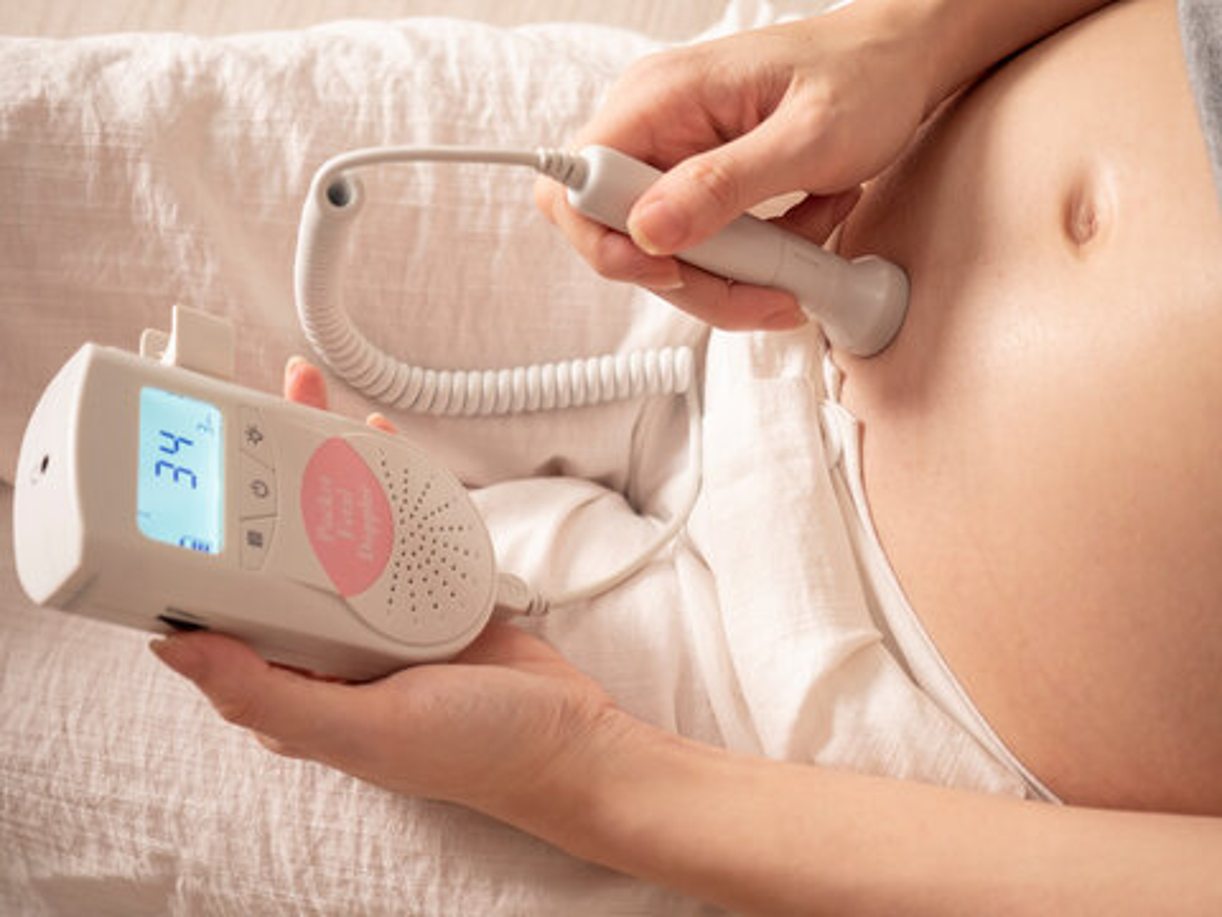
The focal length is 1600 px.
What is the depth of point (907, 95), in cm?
46.0
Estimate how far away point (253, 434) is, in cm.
40.6
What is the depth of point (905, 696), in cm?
45.3
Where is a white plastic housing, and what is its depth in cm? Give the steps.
Position in the image: (286, 528)
Endpoints: (21, 467), (495, 589)
Size in pixels = sqrt((495 - 21)^2 + (589 - 467)^2) = 489 px
Real size ≈ 12.2 cm
Distance from the camera = focal length * real size / size in pixels = 1600 * 12.2 / 489 = 39.9 cm
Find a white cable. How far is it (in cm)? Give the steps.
Position in the image: (477, 383)
Endpoints: (309, 205), (691, 510)
Size in pixels = sqrt((691 - 309)^2 + (510 - 205)^2) = 489 px
Real size ≈ 15.3 cm
Distance from the camera = focal length * real size / size in pixels = 1600 * 15.3 / 489 = 50.1 cm
